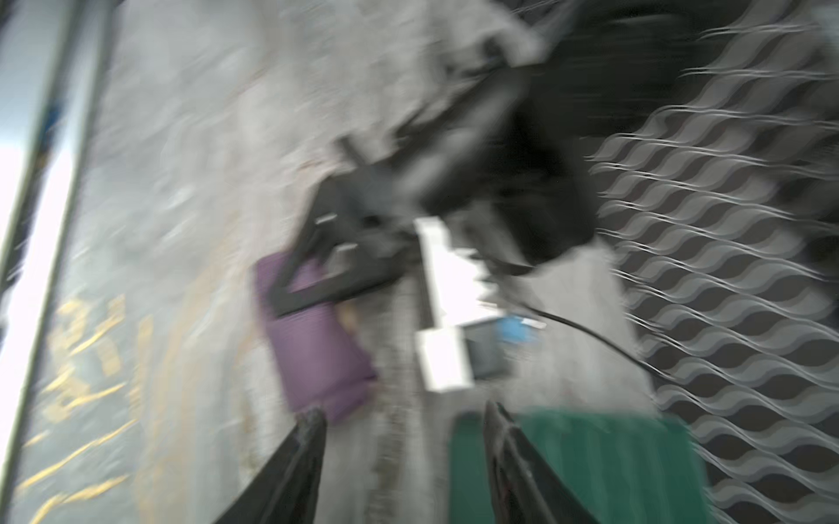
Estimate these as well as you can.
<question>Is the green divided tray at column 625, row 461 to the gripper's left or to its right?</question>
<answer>Right.</answer>
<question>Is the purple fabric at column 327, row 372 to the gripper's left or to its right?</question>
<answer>Left.</answer>
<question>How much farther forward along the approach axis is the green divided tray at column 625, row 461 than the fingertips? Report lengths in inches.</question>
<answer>4.1 in.</answer>
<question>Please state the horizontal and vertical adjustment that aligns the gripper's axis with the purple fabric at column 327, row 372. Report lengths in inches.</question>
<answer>Left: 1.8 in, down: 2.0 in.</answer>
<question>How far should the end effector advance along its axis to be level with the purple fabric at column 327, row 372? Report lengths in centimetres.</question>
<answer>6.7 cm.</answer>
